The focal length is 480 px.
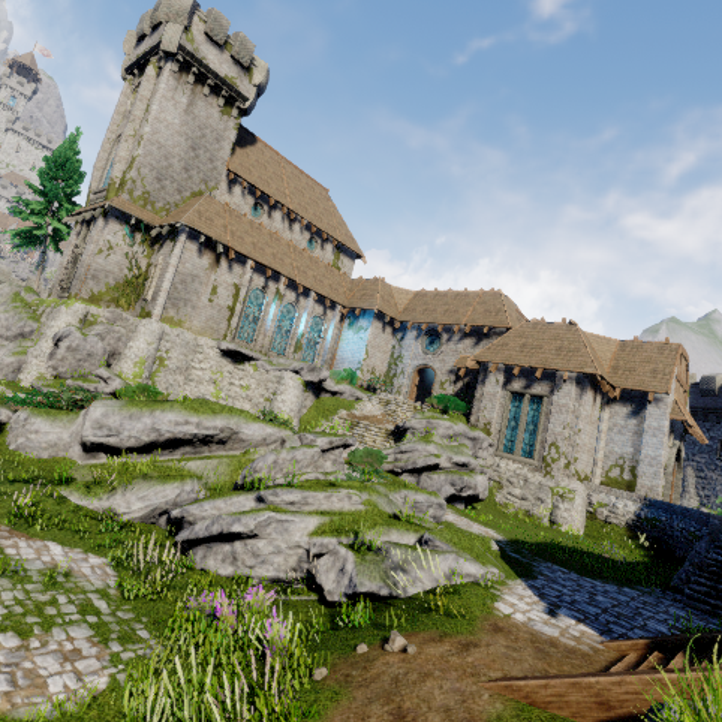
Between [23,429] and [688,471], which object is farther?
[688,471]

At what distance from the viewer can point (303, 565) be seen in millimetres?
12290

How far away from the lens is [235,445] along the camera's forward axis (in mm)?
17354

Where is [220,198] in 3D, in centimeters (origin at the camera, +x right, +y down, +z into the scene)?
(-969, -1125, 3141)

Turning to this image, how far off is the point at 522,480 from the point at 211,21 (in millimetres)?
33102

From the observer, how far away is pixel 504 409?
28.3m

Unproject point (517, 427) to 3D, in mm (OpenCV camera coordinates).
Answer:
(8537, 3538, 27885)

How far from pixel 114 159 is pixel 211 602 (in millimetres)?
26721

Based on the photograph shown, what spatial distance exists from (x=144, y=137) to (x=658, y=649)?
3141 centimetres

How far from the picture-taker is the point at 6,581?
9.06 metres

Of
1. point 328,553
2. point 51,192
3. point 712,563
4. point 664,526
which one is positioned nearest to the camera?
point 328,553

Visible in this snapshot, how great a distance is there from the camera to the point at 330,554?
11.9m

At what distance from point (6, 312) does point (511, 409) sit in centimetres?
3004

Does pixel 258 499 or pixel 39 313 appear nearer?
pixel 258 499

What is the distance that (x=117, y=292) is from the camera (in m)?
26.8

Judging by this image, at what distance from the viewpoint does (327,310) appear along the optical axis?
36351mm

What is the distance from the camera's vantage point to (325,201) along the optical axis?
41.7 metres

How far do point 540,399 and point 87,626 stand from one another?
79.0 feet

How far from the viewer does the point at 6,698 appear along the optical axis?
631 centimetres

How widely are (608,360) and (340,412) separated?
623 inches

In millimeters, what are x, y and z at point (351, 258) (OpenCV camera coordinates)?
(-991, -9307, 42248)

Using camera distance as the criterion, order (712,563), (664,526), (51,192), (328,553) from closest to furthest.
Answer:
1. (328,553)
2. (712,563)
3. (664,526)
4. (51,192)

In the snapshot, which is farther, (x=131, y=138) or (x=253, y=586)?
(x=131, y=138)
